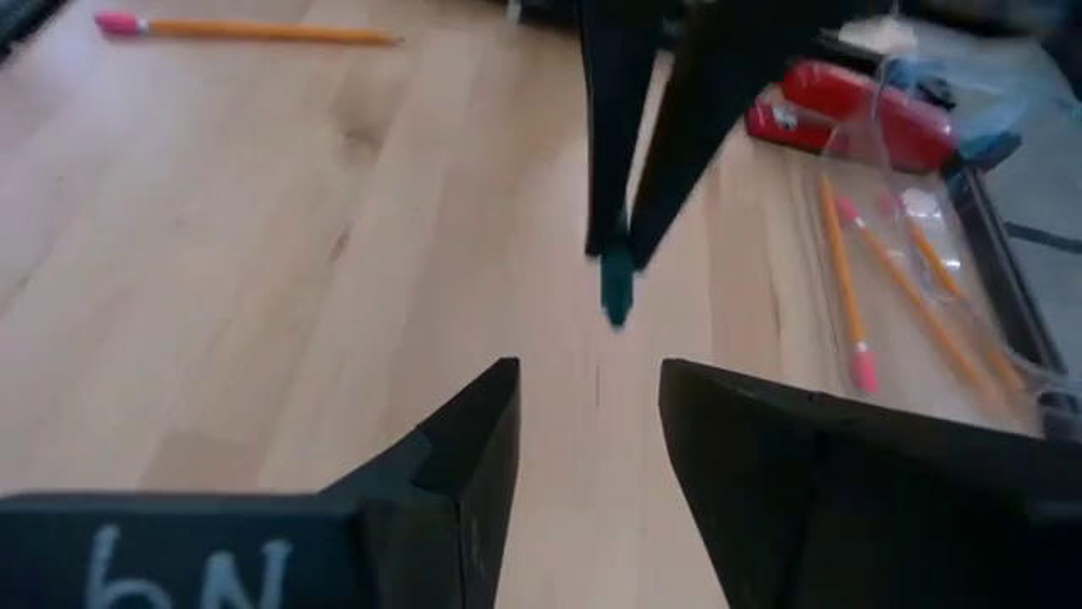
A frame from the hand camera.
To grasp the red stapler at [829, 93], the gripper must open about 2.5 inches.
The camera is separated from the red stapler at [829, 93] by 17.3 inches.
